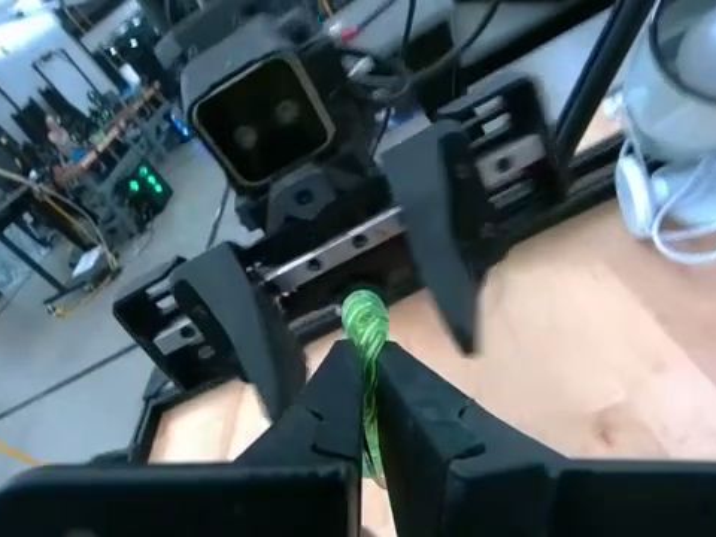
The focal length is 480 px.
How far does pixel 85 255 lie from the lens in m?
3.987

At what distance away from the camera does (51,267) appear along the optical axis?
162.87 inches

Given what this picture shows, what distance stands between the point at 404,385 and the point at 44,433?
10.411 feet

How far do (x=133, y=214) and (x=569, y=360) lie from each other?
15.222ft

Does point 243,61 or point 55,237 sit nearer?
point 243,61

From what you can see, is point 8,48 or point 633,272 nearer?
point 633,272

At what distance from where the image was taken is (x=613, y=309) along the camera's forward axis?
39.6 cm

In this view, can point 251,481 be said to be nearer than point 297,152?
Yes

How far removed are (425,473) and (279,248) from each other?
5.15 inches

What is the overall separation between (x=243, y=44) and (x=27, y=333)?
4.731 meters

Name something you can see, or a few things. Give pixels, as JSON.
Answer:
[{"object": "green ring", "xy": [361, 322]}]

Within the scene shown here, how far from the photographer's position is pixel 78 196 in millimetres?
4057

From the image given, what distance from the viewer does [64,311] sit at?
12.413 ft

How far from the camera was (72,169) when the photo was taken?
3981mm

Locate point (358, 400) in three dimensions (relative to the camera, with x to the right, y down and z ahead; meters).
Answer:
(0.000, 0.021, 0.076)

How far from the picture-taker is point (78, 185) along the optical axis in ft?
13.304

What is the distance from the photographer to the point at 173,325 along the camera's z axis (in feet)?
0.613

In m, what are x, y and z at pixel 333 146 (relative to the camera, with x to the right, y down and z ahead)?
(-0.010, -0.048, 0.190)
